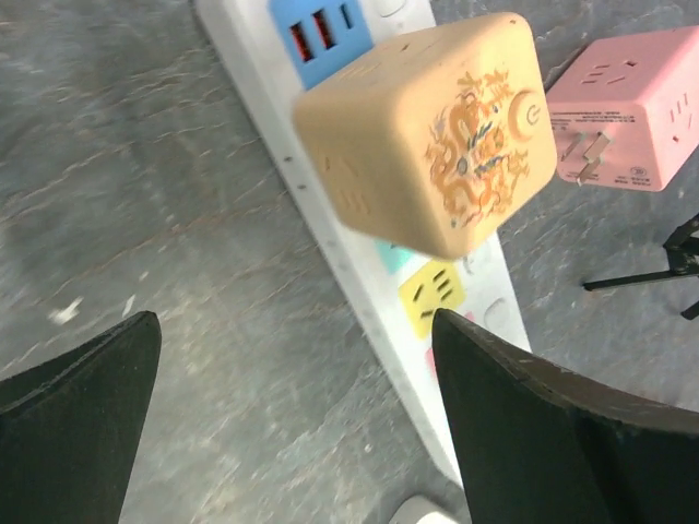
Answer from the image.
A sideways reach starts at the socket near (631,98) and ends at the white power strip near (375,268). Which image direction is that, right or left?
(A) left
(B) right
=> (A)
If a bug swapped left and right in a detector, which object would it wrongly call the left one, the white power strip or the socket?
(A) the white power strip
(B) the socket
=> (B)
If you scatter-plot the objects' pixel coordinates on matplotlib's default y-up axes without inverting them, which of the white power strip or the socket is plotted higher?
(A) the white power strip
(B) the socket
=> (A)
